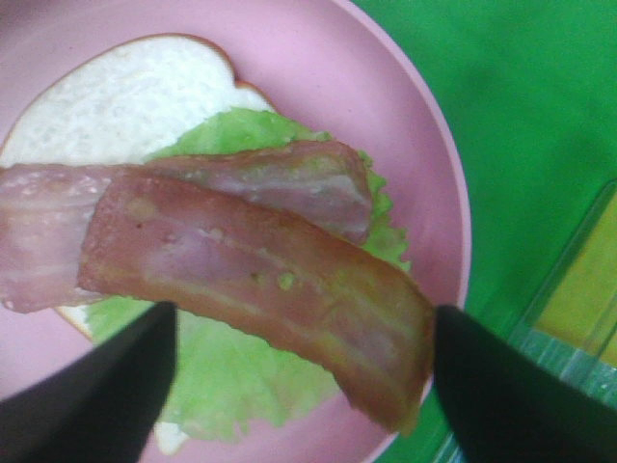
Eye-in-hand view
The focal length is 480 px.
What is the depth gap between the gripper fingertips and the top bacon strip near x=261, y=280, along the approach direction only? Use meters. 0.008 m or so.
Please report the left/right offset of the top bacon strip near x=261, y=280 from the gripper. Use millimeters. Something like 12 mm left.
